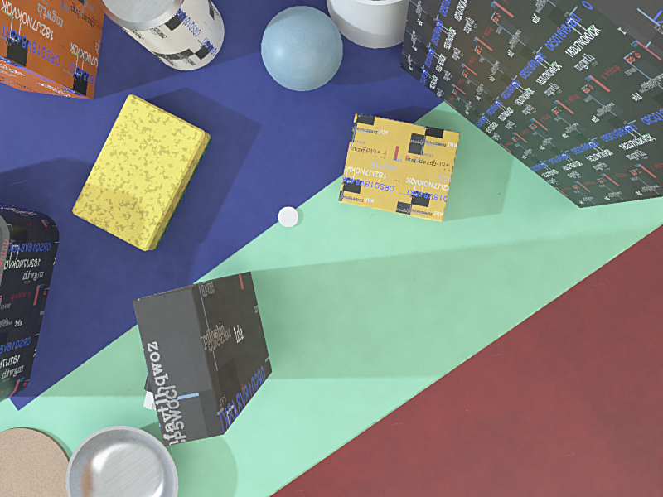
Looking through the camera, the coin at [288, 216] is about 58.0 cm away.
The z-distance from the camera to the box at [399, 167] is 54.9 cm.
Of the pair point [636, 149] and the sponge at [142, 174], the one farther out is the sponge at [142, 174].
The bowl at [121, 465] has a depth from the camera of 59.3 cm.
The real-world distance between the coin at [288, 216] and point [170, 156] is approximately 11.2 cm.
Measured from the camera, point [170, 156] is 56.1 cm away.
